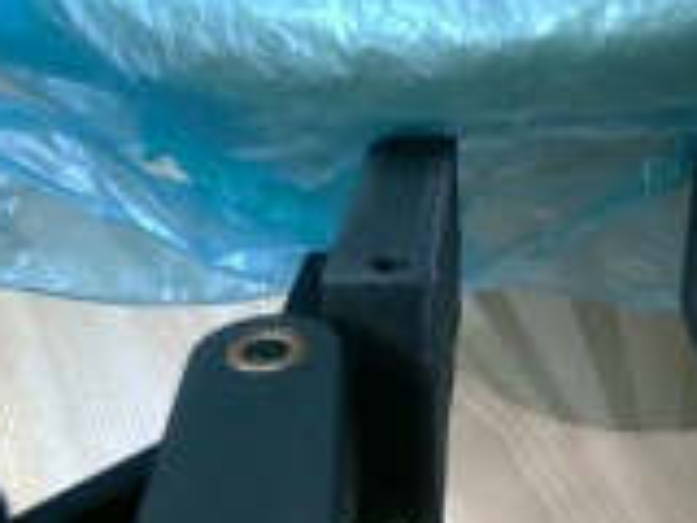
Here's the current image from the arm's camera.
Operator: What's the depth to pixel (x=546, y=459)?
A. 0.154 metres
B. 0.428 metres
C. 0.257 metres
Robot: C
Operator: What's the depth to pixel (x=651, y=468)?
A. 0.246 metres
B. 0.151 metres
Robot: A
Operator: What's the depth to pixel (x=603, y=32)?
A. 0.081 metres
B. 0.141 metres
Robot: A
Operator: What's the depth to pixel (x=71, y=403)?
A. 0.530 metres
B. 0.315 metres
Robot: B
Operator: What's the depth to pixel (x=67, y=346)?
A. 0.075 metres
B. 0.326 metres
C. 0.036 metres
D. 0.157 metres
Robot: B
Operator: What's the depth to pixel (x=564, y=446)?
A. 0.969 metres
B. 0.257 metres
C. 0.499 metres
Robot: B
